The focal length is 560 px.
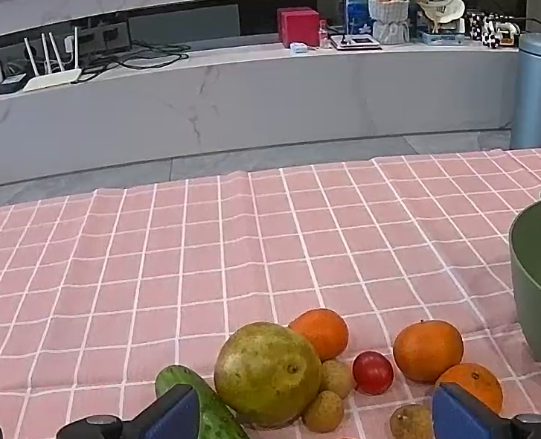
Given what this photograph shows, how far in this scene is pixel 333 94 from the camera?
1.77m

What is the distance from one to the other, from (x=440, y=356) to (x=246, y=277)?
200 millimetres

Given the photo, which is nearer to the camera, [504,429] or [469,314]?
[504,429]

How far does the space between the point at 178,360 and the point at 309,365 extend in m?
0.12

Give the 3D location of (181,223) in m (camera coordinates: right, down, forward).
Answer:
(-0.093, 0.004, 0.574)

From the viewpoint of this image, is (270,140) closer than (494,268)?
No

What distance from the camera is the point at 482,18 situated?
6.162ft

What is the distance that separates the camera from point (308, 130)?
71.62 inches

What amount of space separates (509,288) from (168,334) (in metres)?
0.28

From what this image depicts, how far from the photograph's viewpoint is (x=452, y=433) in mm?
117

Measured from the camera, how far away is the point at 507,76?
5.831ft

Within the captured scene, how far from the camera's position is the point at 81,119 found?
1.71m

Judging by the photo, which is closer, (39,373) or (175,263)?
(39,373)

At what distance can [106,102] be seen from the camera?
170.0cm

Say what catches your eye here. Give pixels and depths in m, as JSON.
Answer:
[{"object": "large green-yellow pear-like fruit", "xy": [268, 376], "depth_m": 0.298}, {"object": "small red tomato", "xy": [373, 372], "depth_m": 0.339}, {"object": "pink checked cloth", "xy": [15, 301], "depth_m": 0.473}]

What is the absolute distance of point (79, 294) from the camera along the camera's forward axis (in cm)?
47.5

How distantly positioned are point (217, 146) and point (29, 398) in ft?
4.92

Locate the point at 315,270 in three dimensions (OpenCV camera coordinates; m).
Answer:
(0.039, 0.044, 0.479)
